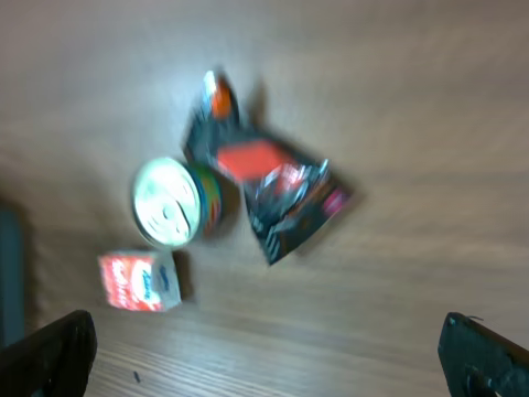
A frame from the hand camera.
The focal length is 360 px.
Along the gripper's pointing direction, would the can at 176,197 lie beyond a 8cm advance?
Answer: Yep
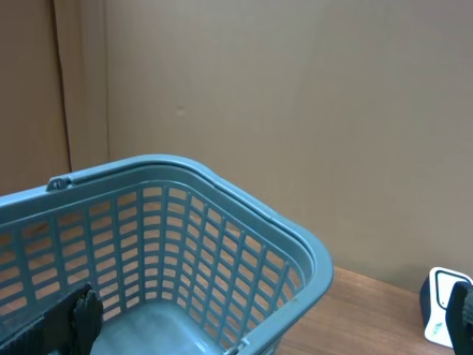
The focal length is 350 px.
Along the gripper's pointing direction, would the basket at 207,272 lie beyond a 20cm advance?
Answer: Yep
